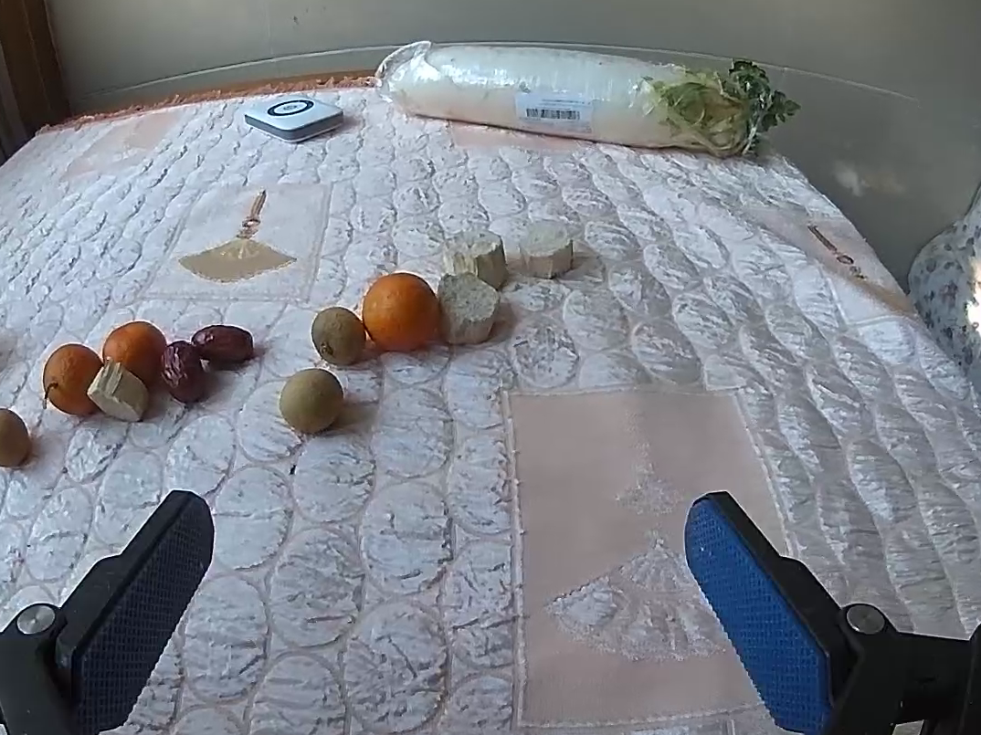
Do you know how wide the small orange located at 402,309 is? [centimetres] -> 3.3
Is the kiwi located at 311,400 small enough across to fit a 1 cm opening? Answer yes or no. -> No
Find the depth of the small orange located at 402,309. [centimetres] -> 23.5
